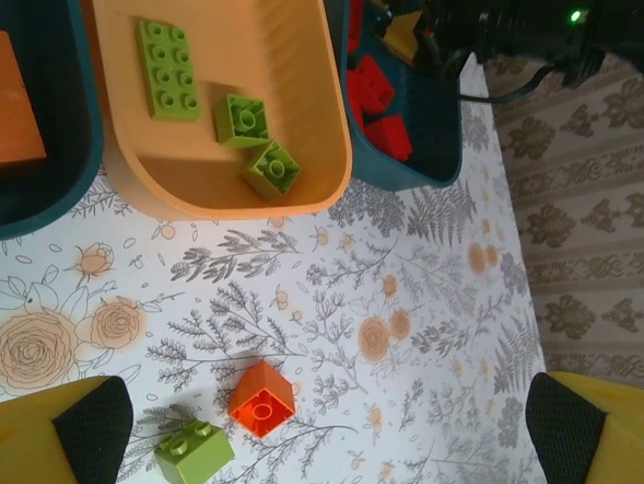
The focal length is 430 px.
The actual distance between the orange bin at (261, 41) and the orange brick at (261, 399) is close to 27.6 cm.
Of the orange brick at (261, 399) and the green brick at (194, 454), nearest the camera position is the green brick.
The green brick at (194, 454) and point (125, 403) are 16.3 cm apart.
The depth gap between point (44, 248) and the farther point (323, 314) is 12.3 cm.
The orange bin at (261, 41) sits 34.7 cm from the camera.
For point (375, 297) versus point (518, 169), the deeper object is point (518, 169).
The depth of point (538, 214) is 66.7 cm.
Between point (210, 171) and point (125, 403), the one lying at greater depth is point (210, 171).
